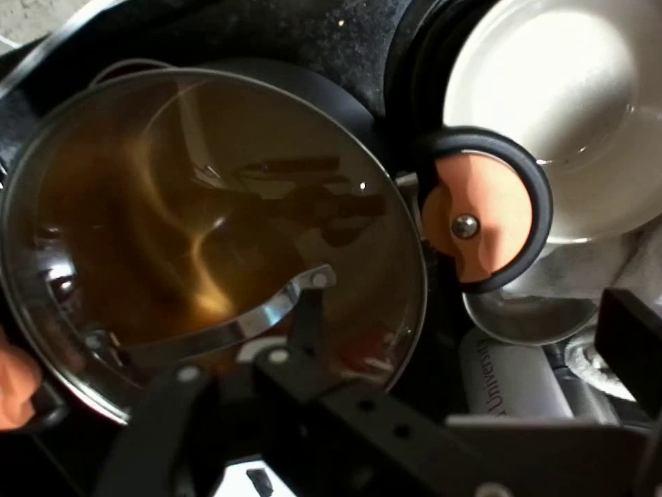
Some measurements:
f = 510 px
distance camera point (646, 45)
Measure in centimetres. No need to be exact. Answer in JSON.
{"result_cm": 29}
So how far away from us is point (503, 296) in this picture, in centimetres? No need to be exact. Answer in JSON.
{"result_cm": 42}
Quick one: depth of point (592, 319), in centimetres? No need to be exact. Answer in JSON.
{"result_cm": 39}
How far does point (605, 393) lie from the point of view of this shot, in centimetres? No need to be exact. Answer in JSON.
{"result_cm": 42}
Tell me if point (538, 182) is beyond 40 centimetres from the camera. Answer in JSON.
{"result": false}
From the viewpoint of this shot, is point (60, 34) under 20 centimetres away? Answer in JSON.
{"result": false}
